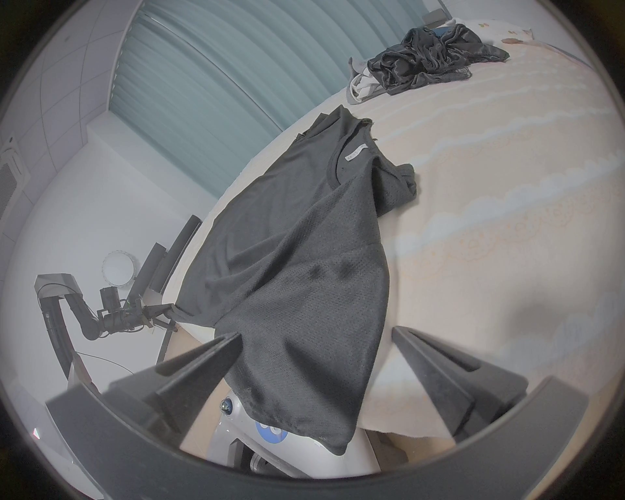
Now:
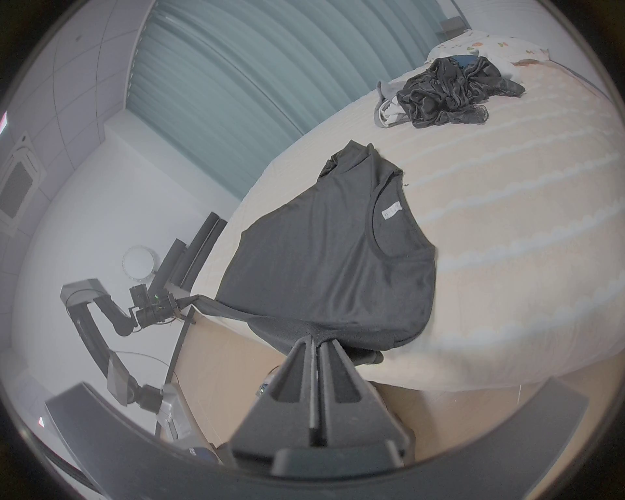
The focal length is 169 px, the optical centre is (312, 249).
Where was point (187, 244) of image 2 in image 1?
[168, 249]
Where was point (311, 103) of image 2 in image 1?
[291, 100]
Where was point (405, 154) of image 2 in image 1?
[377, 116]
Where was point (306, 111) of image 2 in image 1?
[286, 108]
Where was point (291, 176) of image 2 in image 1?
[262, 167]
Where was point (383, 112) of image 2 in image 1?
[355, 87]
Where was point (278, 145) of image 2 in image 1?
[259, 143]
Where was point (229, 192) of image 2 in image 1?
[209, 193]
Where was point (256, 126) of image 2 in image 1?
[236, 125]
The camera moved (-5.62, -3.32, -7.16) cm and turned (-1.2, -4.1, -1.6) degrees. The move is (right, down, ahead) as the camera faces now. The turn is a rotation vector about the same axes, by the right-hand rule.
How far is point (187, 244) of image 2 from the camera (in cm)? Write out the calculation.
Match in image 1: (168, 249)
Lens distortion: too large to triangulate
Depth ≈ 208.3 cm
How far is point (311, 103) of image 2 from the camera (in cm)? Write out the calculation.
Match in image 1: (291, 100)
Lens distortion: too large to triangulate
Depth ≈ 127.3 cm
